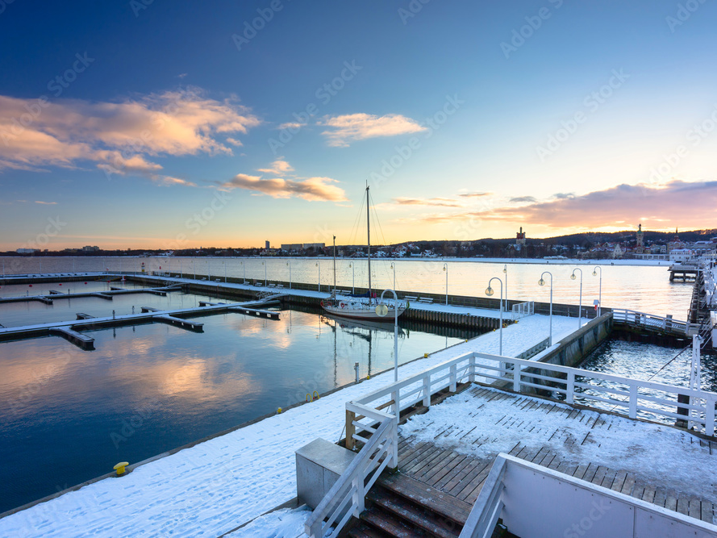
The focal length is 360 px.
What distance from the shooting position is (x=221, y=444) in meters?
10.9

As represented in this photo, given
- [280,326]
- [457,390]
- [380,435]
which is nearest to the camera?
[380,435]

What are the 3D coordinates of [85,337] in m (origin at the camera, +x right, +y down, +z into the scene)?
(-23.75, 6.02, 31.25)

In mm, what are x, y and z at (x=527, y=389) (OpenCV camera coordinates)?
(7159, 5137, 15138)

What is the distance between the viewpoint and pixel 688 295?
69553 millimetres

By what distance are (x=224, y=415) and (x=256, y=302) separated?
34.9 meters

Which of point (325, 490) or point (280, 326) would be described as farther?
point (280, 326)

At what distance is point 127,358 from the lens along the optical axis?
2744 centimetres

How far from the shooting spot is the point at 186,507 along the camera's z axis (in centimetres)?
784

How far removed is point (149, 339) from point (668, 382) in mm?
39990

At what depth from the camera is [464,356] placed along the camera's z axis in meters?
10.9

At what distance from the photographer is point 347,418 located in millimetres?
7339

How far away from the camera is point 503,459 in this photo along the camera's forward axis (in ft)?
17.3

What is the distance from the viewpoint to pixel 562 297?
62.6 meters

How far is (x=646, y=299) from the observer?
2484 inches

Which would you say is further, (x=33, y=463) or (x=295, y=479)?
(x=33, y=463)

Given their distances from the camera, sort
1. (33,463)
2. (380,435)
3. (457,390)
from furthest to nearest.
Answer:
1. (33,463)
2. (457,390)
3. (380,435)

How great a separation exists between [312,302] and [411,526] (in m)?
47.2

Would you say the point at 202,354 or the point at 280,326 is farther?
the point at 280,326

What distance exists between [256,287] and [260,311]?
21.1 m

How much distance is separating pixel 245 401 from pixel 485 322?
74.0 feet

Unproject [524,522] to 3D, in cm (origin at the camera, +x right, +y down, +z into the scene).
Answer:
(242, 370, 518)

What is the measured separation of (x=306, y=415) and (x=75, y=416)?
44.2 ft
